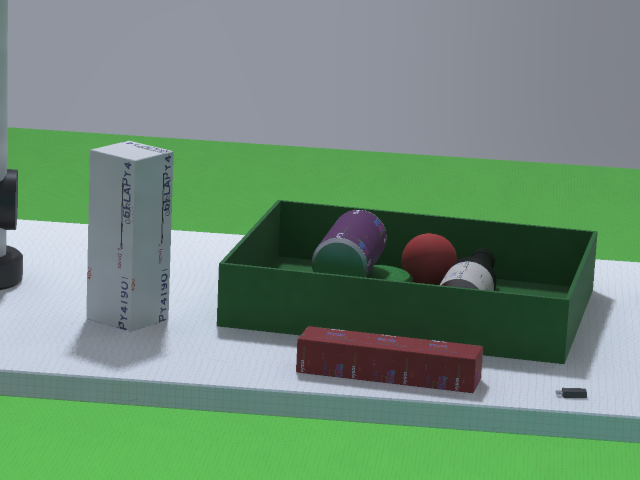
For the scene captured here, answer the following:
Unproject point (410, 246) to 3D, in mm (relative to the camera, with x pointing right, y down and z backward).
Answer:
(108, 8, -3016)

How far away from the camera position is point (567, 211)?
710.5 centimetres

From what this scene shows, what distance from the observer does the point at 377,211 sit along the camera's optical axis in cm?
313.1

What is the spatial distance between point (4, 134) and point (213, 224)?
12.641 feet

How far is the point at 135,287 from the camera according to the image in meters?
2.853

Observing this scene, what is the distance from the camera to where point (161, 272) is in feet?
9.463

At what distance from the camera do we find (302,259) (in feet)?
10.385

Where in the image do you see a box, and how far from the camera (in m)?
[129,235], 2.834 m

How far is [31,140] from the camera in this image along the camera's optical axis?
24.999 feet

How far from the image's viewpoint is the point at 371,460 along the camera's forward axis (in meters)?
5.138

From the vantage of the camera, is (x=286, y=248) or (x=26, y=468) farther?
(x=26, y=468)

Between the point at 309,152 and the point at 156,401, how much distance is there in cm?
494.7

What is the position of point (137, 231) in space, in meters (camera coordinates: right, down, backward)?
(-0.204, -0.010, -2.835)

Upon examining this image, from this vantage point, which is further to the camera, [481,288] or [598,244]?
[598,244]

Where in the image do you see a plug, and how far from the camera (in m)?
(572, 393), 2.710 m

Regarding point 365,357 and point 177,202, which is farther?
point 177,202

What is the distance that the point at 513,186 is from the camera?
7349 millimetres

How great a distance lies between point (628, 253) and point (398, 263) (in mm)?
3645

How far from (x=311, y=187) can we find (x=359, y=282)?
172.84 inches
